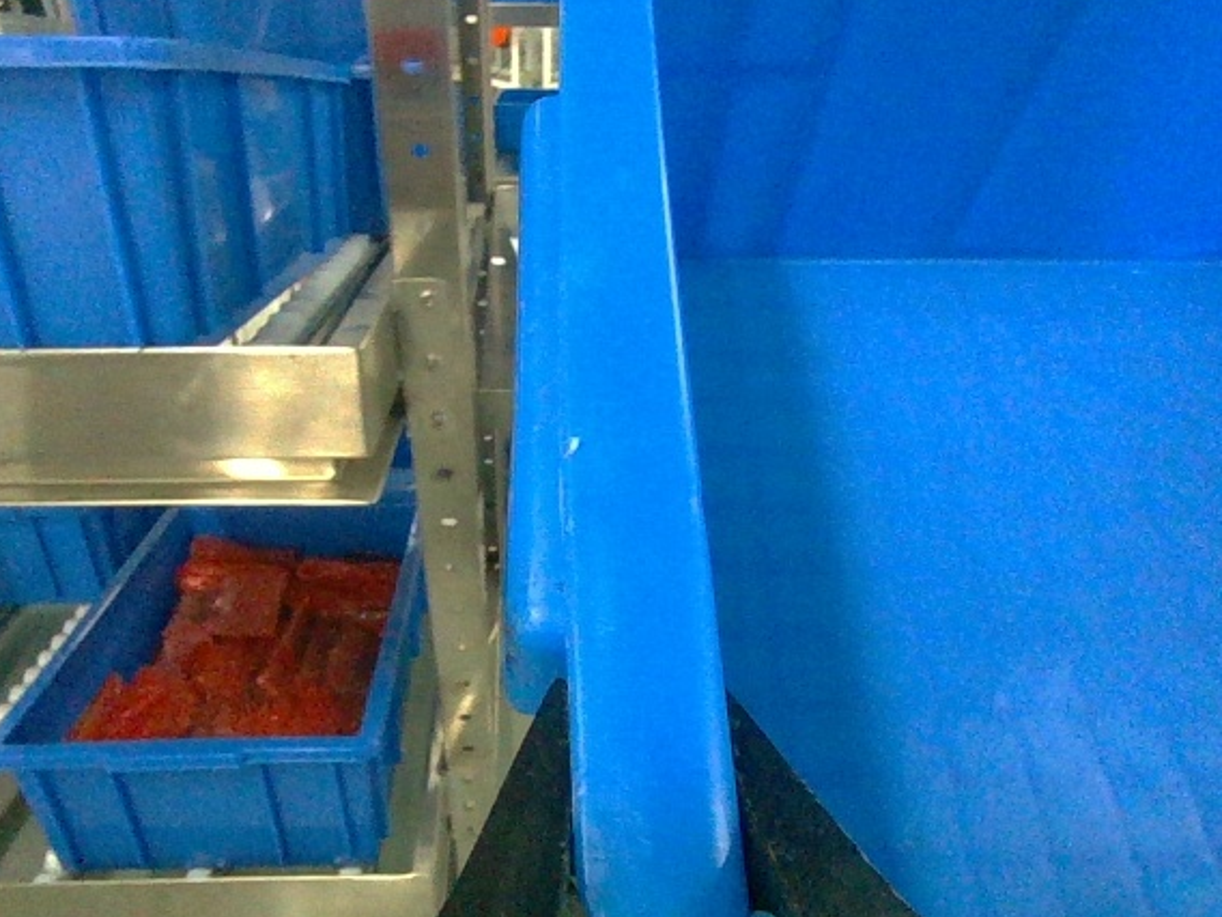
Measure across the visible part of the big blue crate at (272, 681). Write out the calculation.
Physical size ≈ 38.7 cm
Endpoints: (33, 687), (405, 678)
Size in pixels = √((405 - 33)² + (687 - 678)²) = 372 px
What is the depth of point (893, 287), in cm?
32.2
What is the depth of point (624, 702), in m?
0.077
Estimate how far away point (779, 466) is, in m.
0.286
